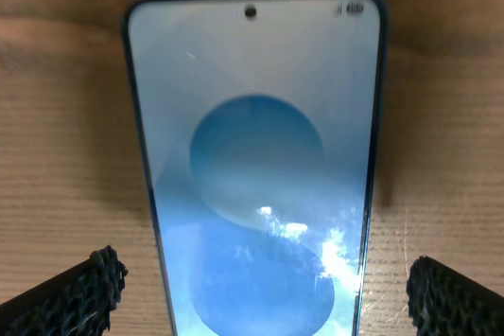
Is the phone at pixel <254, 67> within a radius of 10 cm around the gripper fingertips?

Yes

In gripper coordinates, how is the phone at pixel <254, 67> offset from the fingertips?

Left: 0.2 cm / up: 5.8 cm / forward: 2.3 cm

